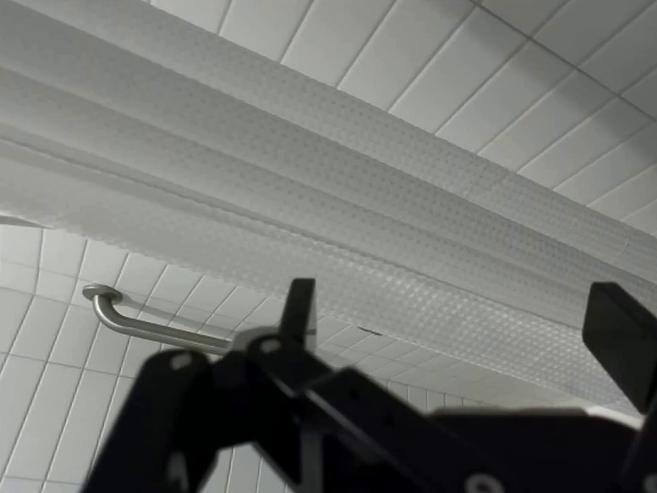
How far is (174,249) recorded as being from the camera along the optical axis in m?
0.414

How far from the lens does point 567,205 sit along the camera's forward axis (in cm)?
58.9

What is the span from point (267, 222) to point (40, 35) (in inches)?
7.73

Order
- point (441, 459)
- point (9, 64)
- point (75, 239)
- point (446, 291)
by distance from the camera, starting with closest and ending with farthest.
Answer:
point (441, 459), point (9, 64), point (446, 291), point (75, 239)

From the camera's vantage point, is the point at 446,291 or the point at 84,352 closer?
the point at 446,291

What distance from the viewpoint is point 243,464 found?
1315 mm

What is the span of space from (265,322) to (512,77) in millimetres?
885

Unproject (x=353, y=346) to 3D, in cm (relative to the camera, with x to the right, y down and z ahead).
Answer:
(7.1, 28.0, 139.8)

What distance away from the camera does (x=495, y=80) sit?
593 mm

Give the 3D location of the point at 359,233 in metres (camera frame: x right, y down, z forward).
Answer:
(0.028, -0.011, 0.437)

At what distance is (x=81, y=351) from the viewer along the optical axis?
4.060ft

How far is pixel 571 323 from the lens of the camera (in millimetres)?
491

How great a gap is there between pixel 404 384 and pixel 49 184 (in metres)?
1.474

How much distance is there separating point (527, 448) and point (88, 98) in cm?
35.9

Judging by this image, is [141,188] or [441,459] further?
[141,188]

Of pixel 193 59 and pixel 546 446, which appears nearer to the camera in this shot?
pixel 546 446

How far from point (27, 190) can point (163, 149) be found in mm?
101

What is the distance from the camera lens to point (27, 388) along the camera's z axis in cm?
115.8

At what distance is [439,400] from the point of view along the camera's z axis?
1.729 metres

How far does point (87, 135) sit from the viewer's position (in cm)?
34.9

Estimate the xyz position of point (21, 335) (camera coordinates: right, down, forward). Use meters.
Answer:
(-0.700, 0.203, 1.197)

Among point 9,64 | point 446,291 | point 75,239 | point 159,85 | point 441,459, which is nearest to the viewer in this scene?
point 441,459

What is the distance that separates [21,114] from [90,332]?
3.439ft
